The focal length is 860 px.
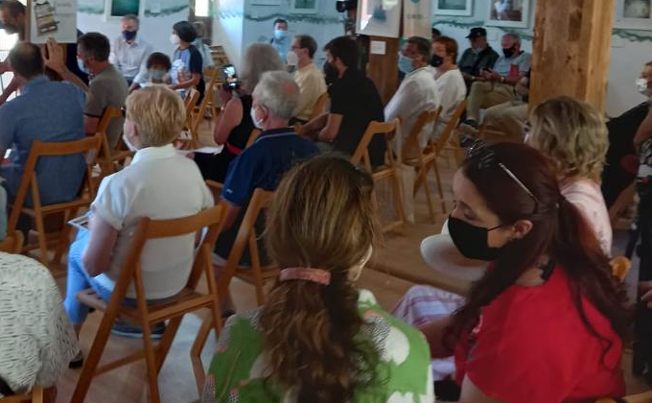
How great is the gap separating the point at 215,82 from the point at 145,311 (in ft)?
20.4

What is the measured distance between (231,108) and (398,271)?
4.30 feet

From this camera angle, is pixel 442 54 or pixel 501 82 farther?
pixel 501 82

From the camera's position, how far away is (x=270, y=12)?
1196cm

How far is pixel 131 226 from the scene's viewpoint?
2.80 meters

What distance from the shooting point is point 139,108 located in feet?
9.63

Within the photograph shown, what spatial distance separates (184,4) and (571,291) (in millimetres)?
9622

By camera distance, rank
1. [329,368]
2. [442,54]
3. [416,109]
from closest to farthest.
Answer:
[329,368] → [416,109] → [442,54]

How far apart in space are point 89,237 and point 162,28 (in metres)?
8.39

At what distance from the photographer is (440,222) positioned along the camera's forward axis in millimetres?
5878

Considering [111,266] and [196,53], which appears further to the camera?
[196,53]

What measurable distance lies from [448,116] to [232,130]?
326cm

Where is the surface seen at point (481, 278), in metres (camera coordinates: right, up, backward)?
(0.36, -0.18, -2.10)

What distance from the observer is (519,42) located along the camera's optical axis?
32.8ft

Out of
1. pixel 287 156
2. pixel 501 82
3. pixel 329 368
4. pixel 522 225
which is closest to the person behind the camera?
pixel 329 368

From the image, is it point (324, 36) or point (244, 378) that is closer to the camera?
point (244, 378)

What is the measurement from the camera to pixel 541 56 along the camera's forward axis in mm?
3418

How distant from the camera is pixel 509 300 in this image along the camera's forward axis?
200 centimetres

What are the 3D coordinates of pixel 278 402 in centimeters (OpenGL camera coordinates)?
(-8, -33, -144)

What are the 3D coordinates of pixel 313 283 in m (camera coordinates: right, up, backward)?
(-0.02, -0.14, -1.46)

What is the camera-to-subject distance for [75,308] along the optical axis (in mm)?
3046

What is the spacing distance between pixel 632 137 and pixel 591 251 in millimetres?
1730

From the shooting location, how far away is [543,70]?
3.42 metres
